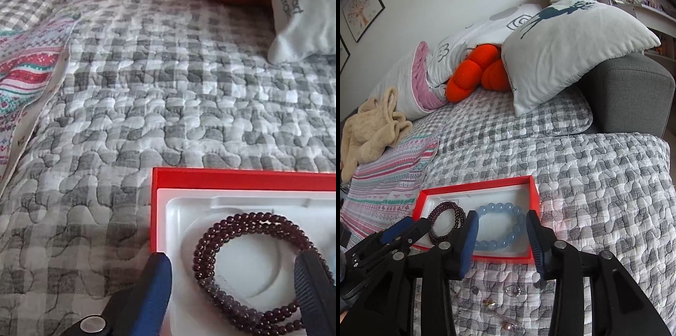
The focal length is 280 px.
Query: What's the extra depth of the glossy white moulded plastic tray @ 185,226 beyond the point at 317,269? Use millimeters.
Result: ~75mm.
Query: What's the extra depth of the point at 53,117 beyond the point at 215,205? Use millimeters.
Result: ~117mm.
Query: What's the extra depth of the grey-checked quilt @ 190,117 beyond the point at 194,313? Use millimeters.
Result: ~150mm.
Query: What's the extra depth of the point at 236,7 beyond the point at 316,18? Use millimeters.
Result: ~184mm.
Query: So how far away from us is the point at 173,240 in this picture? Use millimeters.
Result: ~162mm.
